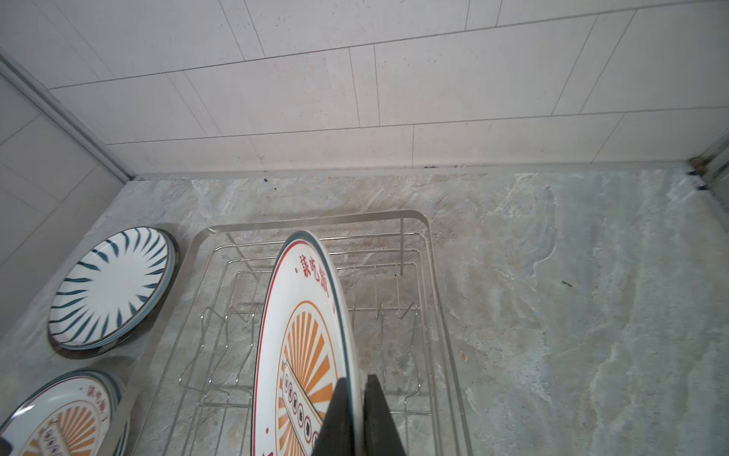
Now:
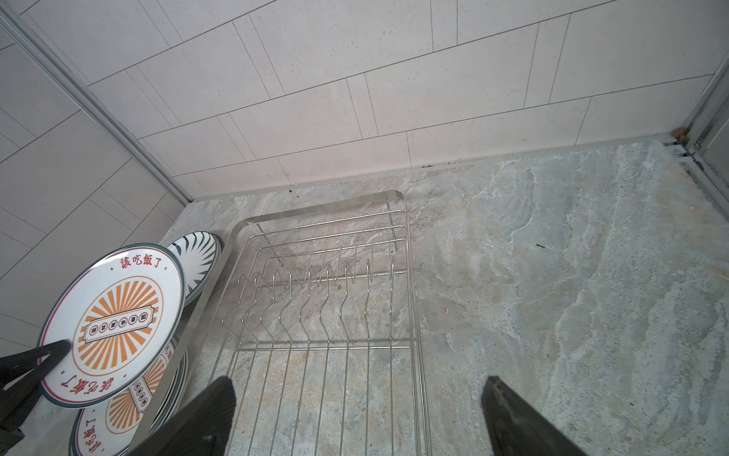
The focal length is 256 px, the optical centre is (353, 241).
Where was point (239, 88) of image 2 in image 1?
[199, 39]
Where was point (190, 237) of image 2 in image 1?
[132, 234]
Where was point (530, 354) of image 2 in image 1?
[564, 421]
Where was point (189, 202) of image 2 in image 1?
[130, 179]
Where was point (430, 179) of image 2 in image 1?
[437, 185]
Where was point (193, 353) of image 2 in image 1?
[137, 396]
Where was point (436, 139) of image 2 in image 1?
[446, 138]
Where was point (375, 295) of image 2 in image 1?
[377, 331]
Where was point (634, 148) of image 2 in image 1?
[657, 175]
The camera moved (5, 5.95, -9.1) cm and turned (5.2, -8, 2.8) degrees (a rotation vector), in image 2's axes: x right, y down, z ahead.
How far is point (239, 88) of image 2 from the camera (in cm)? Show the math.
Same point in image 1: (199, 39)
Lens distortion: small, but non-square pixels can throw off triangulation
Depth by eye ≈ 53.8 cm
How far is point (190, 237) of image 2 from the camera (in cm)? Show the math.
Same point in image 1: (132, 234)
Lens distortion: small
Corrected for the turn = (132, 234) rotated by (-5.2, 8, -2.8) degrees = (188, 266)
Shift in y = 266 − 237 = 29 px
Pixels from centre = 266 − 241 = 25 px
Depth = (focal length × move down − pixels from centre × move ahead) ÷ shift = (256 × 5.95 − 25 × (-9.1)) ÷ 29 = (1523.2 − (-227.5)) ÷ 29 = 1750.7 ÷ 29 = 60.4 cm
